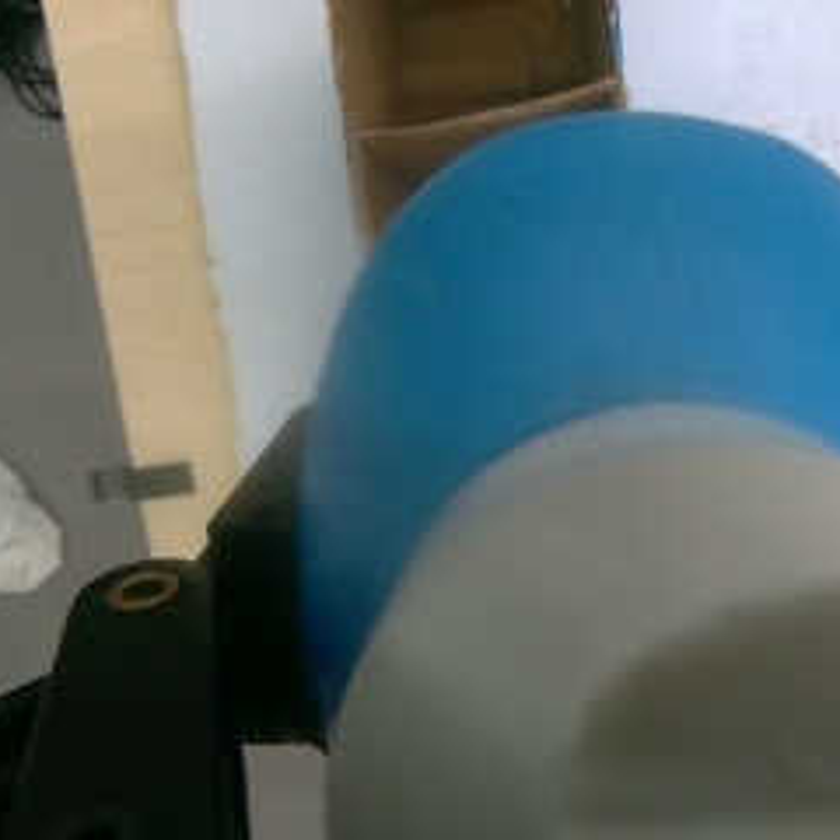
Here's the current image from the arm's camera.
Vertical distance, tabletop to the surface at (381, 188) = 6.4 in
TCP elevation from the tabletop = 13.4 in
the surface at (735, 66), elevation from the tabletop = 0.0 in
